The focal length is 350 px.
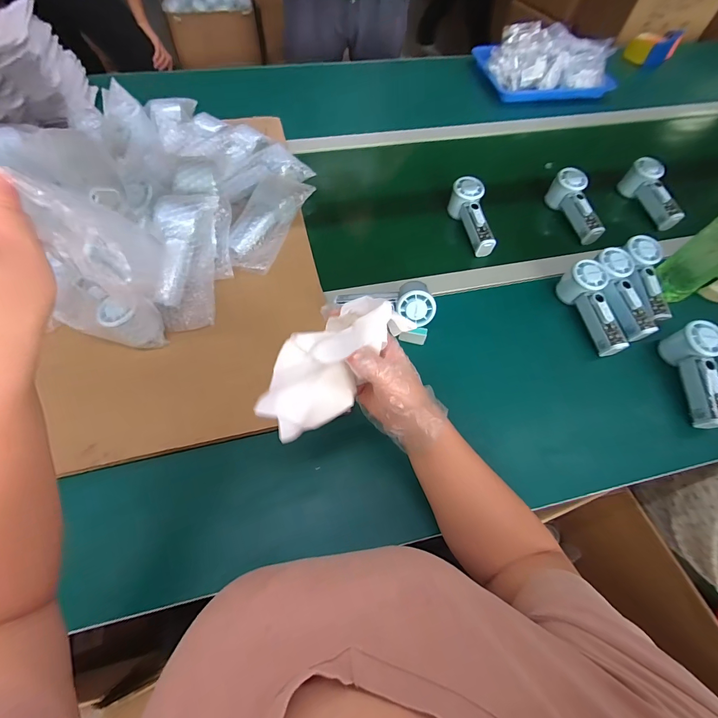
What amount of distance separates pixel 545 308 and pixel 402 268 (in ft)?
2.901

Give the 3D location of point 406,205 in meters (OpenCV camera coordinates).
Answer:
(0.182, -0.584, 1.341)

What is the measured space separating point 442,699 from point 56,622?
0.288m

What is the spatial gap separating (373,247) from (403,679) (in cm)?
142.7

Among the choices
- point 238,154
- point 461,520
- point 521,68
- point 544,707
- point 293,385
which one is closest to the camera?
point 544,707

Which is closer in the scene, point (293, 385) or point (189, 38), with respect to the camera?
point (293, 385)

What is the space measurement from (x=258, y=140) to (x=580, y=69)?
83.4 centimetres

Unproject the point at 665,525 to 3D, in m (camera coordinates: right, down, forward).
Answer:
(0.663, 0.359, 0.764)

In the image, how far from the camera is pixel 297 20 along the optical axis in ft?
3.822

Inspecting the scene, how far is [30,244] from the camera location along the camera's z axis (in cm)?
23.4

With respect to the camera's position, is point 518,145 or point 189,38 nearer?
point 518,145

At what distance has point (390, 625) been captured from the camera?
0.801ft

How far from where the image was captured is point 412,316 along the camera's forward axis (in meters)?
0.519

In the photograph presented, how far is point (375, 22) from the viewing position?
111.1 centimetres

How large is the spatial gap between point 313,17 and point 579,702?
1.633m

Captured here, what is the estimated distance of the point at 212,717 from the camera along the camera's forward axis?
0.190 metres

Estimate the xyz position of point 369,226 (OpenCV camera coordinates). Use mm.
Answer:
(43, -542, 1449)

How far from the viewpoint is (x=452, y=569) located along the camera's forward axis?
0.305 meters

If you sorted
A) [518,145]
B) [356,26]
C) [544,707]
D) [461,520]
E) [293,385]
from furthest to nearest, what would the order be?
[356,26] > [518,145] > [461,520] > [293,385] > [544,707]

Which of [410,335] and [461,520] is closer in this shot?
[461,520]

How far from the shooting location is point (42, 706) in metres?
0.210

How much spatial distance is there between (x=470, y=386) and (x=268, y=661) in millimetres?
602

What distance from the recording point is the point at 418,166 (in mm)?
1264
